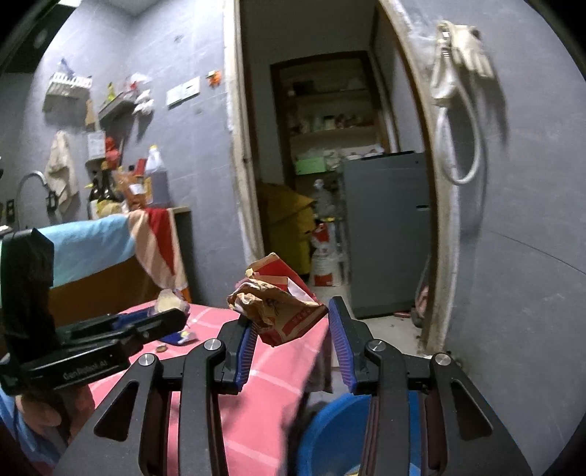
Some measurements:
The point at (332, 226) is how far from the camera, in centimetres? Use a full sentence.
The estimated depth of the point at (332, 226) from the camera is 169.2 centimetres.

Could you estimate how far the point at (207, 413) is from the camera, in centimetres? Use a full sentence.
Along the camera's viewing axis, the point at (207, 413) is 4.5 centimetres out.

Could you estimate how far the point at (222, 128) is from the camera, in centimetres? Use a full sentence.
In this image, the depth of the point at (222, 128) is roughly 72.2 centimetres.

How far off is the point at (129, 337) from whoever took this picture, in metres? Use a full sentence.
The point at (129, 337) has a depth from the camera of 0.108 metres.

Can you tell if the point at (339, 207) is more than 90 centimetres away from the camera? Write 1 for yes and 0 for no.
1

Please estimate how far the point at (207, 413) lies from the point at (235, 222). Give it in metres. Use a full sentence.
A string stretched from the point at (207, 413) to the point at (235, 222) would measure 0.780 metres.

